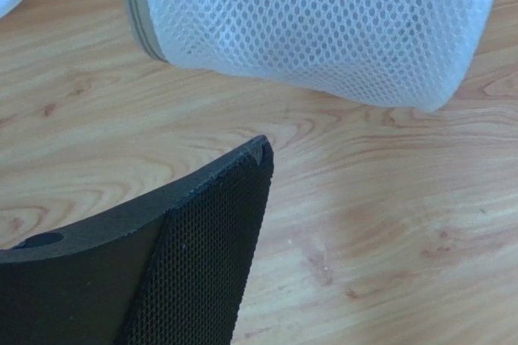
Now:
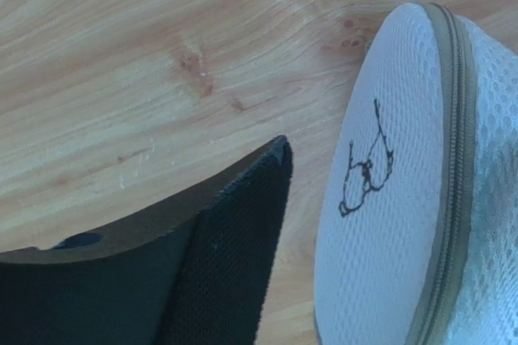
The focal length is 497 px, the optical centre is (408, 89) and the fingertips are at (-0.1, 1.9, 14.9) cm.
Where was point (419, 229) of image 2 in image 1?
out of view
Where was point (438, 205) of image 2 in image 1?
out of view
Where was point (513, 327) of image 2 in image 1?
out of view
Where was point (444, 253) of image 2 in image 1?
out of view
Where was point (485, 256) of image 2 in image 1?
out of view
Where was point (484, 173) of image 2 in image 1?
out of view
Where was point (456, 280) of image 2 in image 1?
out of view
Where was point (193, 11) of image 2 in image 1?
[323, 218]
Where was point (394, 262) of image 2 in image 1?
out of view
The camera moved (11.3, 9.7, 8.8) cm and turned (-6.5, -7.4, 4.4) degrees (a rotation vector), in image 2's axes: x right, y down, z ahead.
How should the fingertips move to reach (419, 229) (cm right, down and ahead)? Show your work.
In image 1: out of view, so can't triangulate
Estimated depth ≈ 14.5 cm
Right of the camera = (x - centre x) · depth / focal length = (419 - 408) · 14.5 / 497 = 0.3 cm
Down from the camera = (y - centre y) · depth / focal length = (229 - 89) · 14.5 / 497 = 4.1 cm
Offset = (right, down, depth) - fingertips = (0.3, 4.1, 14.5) - (-0.1, 1.9, 14.9) = (0.4, 2.2, -0.4) cm
Between the fingers? maybe
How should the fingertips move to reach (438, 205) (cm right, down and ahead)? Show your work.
In image 1: out of view, so can't triangulate
Estimated depth ≈ 14.1 cm
Right of the camera = (x - centre x) · depth / focal length = (438 - 408) · 14.1 / 497 = 0.9 cm
Down from the camera = (y - centre y) · depth / focal length = (205 - 89) · 14.1 / 497 = 3.3 cm
Offset = (right, down, depth) - fingertips = (0.9, 3.3, 14.1) - (-0.1, 1.9, 14.9) = (1.0, 1.4, -0.8) cm
Between the fingers? yes
